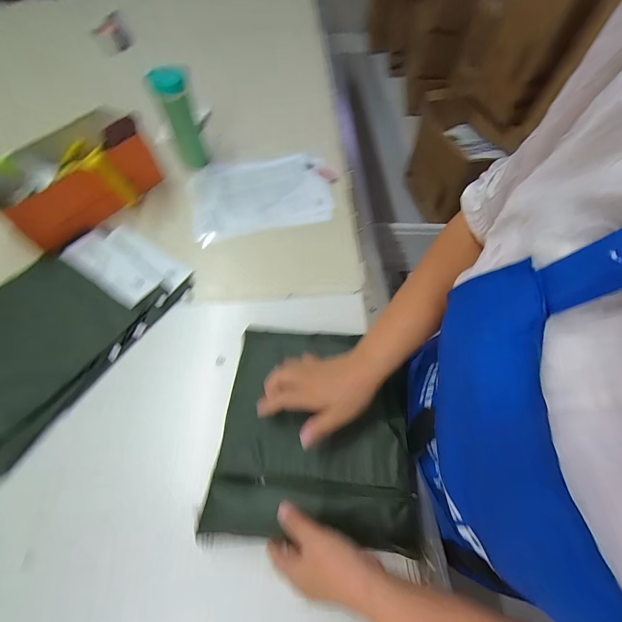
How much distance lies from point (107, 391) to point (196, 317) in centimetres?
18.1

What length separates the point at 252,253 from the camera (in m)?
0.623

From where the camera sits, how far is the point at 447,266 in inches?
13.57

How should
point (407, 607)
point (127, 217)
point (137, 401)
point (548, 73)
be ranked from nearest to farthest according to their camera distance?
point (407, 607) → point (137, 401) → point (127, 217) → point (548, 73)

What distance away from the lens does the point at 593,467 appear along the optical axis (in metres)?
0.145

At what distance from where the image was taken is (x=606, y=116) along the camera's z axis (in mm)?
159

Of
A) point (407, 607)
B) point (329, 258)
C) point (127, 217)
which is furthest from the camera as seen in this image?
point (127, 217)

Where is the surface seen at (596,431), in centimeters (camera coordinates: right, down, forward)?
(13.1, 5.5, 14.7)

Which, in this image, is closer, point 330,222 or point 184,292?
point 184,292

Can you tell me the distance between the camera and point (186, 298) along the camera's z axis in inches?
22.62

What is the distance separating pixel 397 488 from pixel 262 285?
37.7 cm

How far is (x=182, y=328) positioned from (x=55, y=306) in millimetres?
218

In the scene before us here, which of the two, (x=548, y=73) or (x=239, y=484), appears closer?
(x=239, y=484)

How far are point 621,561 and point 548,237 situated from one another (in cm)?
14.9

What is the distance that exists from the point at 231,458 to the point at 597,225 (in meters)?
0.413

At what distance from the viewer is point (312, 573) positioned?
30.2cm

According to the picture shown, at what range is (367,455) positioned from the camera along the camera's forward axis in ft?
1.292

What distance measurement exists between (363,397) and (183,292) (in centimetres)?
38.7

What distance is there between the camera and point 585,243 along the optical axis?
0.162 meters

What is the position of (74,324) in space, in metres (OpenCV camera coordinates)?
(-0.400, 0.022, 0.543)

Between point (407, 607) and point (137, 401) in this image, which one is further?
point (137, 401)

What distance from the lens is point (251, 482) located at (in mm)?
381

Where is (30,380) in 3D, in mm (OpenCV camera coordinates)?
(-452, 112, 517)
